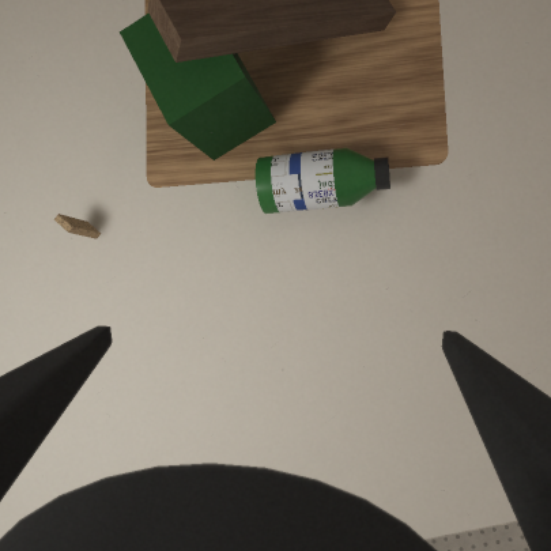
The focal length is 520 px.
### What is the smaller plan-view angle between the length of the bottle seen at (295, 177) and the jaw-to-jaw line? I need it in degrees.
about 4 degrees

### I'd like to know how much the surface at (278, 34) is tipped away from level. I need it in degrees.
about 89 degrees

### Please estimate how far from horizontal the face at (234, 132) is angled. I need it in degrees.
about 90 degrees

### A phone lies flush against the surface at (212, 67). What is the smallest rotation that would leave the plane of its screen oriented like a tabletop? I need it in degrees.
about 0 degrees

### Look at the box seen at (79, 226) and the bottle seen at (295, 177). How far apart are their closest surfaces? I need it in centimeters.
about 19 centimeters

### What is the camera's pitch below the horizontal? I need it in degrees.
about 75 degrees

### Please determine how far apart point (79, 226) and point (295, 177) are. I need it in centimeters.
about 23 centimeters

